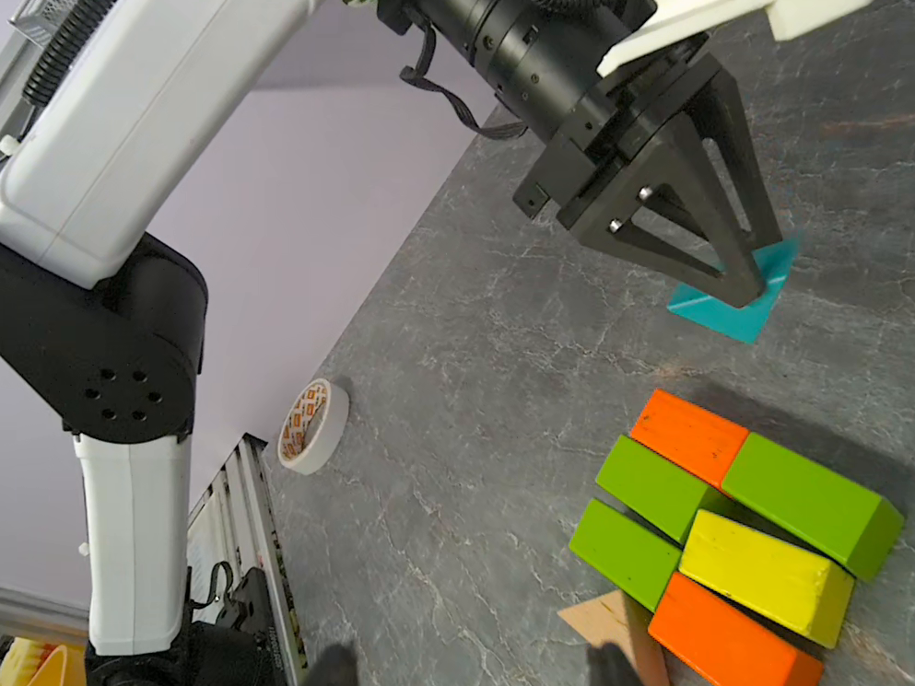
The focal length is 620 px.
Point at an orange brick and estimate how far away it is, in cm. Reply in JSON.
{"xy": [768, 676], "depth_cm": 24.1}
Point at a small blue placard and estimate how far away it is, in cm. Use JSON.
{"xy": [708, 311], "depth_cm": 27.3}
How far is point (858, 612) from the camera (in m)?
0.26
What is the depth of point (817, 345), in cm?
31.8
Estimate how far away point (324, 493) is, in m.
0.60
